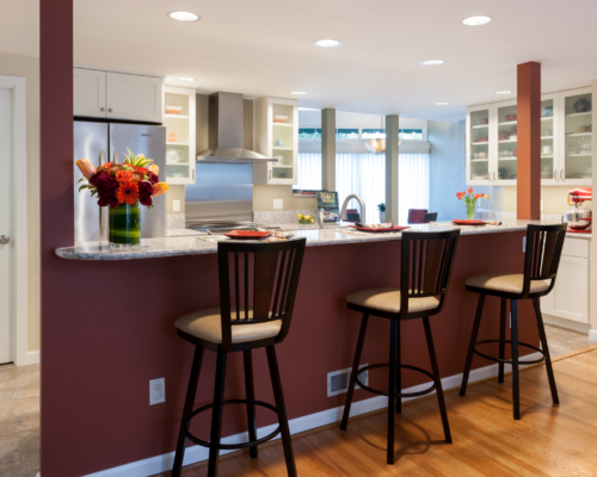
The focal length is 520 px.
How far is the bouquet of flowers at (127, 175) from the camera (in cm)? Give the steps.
Endpoints: (77, 182), (165, 182)
True size ≈ 35.9 cm
Apparent size = 165 − 77 = 88 px
Distance = focal length × true size ÷ apparent size = 520 × 35.9 ÷ 88 = 212.1 cm
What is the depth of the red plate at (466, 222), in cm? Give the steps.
Endpoints: (452, 221), (485, 222)
True size ≈ 22.3 cm
Apparent size = √((485 − 452)² + (222 − 221)²) = 33 px
Distance = focal length × true size ÷ apparent size = 520 × 22.3 ÷ 33 = 351.4 cm
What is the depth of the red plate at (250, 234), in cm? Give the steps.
Endpoints: (224, 234), (271, 234)
True size ≈ 22.7 cm
Apparent size = 271 − 224 = 47 px
Distance = focal length × true size ÷ apparent size = 520 × 22.7 ÷ 47 = 251.1 cm
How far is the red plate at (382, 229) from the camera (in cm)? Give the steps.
Endpoints: (352, 228), (408, 228)
True size ≈ 31.5 cm
Apparent size = 408 − 352 = 56 px
Distance = focal length × true size ÷ apparent size = 520 × 31.5 ÷ 56 = 292.5 cm
